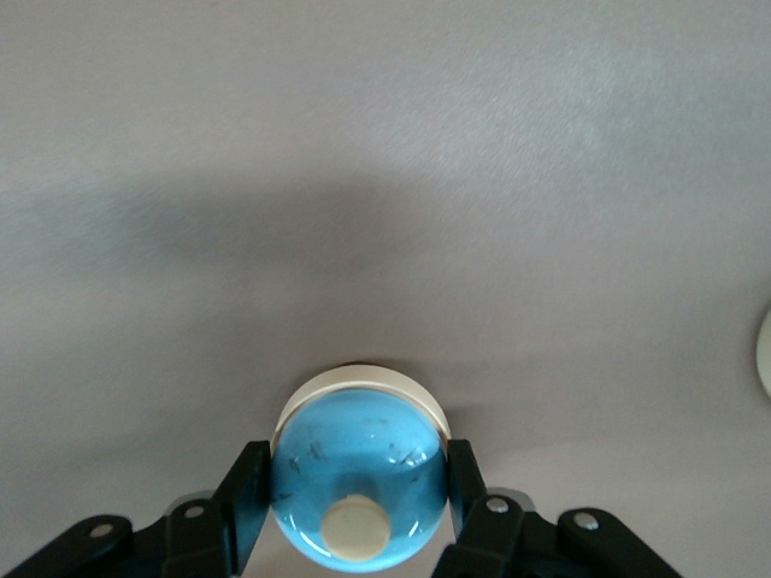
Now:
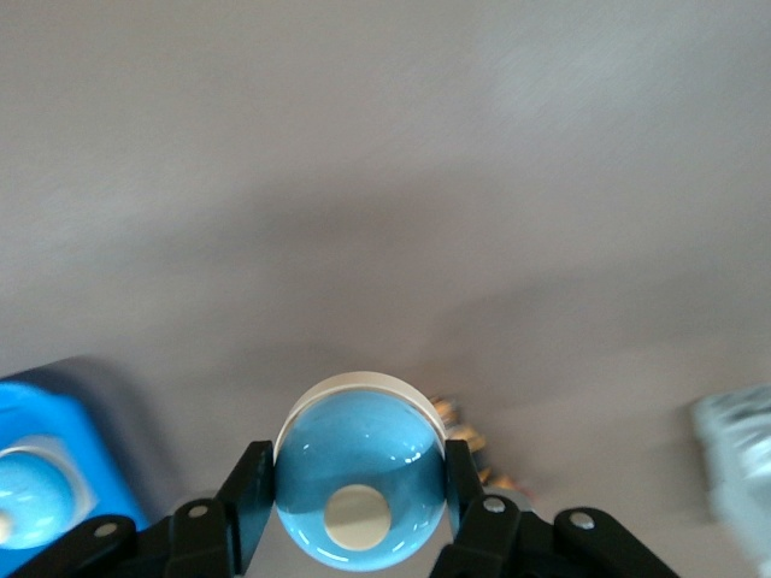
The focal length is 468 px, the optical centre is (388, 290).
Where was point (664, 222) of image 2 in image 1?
[571, 444]
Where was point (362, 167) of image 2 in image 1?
[191, 341]
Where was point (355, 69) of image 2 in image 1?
[189, 217]
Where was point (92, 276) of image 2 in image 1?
out of view
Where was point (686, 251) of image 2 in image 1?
[594, 478]
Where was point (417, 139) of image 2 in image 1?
[267, 314]
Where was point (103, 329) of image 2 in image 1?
out of view
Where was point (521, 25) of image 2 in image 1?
[410, 193]
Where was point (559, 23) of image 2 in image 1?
[459, 198]
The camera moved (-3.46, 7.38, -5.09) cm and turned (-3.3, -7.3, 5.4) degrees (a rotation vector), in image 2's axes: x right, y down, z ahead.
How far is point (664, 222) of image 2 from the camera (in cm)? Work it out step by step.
In image 1: (571, 444)
Lens distortion: small
Corrected for the turn = (571, 444) rotated by (3.3, 7.3, -5.4) degrees = (653, 402)
Disparity in y = 402 - 222 = 180 px
Pixels from centre = 402 - 290 = 112 px
Depth = (focal length * move down - pixels from centre * move ahead) / disparity = (468 * 7.38 - 112 * (-5.09)) / 180 = (3453.84 - (-570.08)) / 180 = 4023.92 / 180 = 22.4 cm
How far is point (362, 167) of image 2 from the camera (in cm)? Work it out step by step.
In image 1: (191, 341)
Lens distortion: small
Corrected for the turn = (191, 341) rotated by (3.3, 7.3, -5.4) degrees = (263, 327)
Disparity in y = 327 - 167 = 160 px
Pixels from centre = 327 - 290 = 37 px
Depth = (focal length * move down - pixels from centre * move ahead) / disparity = (468 * 7.38 - 37 * (-5.09)) / 160 = (3453.84 - (-188.33)) / 160 = 3642.17 / 160 = 22.8 cm
